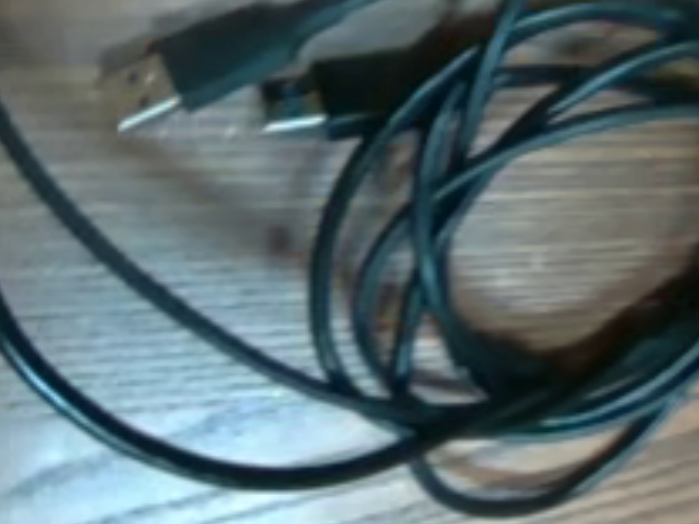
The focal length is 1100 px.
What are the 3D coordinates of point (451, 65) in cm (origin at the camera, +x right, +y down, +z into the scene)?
(2.0, -3.8, 21.3)

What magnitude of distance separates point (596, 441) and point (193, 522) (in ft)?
0.341

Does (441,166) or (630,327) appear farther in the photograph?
(630,327)

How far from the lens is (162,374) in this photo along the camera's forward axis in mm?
254

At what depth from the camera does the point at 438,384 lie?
0.266 metres

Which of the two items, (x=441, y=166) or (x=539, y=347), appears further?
(x=539, y=347)

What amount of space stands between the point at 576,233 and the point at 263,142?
7.7cm

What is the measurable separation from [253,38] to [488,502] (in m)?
0.131

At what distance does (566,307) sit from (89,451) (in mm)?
118

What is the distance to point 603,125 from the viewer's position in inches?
8.85

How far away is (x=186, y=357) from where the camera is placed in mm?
253

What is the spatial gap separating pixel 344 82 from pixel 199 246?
0.161 ft

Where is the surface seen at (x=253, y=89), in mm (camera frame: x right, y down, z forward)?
(-19, -36, 231)

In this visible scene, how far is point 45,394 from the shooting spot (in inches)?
9.31

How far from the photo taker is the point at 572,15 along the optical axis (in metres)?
0.224

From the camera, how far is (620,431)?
0.280 meters

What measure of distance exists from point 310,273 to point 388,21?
5.6cm

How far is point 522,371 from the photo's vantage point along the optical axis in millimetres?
261

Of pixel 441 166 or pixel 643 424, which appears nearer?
pixel 441 166

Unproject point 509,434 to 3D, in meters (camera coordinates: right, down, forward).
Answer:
(0.038, 0.040, 0.253)

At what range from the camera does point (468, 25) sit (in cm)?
23.3
